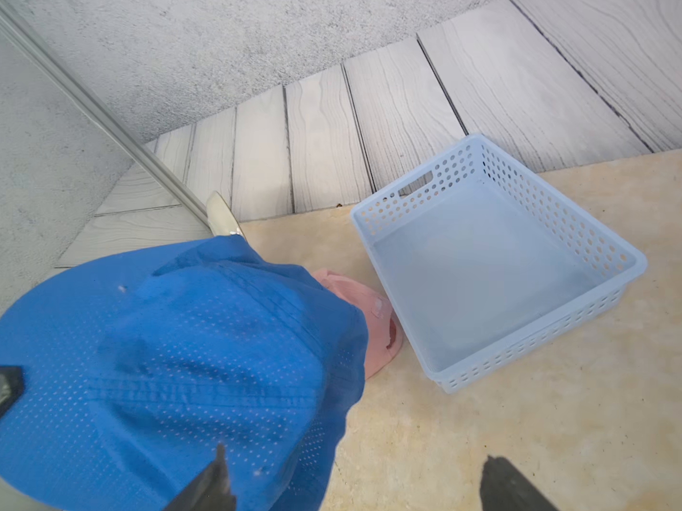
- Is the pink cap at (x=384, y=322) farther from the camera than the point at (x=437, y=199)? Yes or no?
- no
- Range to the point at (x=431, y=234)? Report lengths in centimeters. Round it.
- Maybe 54 cm.
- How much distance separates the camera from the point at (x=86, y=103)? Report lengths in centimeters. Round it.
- About 70 cm.
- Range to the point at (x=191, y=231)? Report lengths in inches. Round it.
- Approximately 34 in.
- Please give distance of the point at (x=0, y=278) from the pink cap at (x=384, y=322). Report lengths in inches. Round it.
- 26 in
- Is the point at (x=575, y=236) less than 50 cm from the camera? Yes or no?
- yes
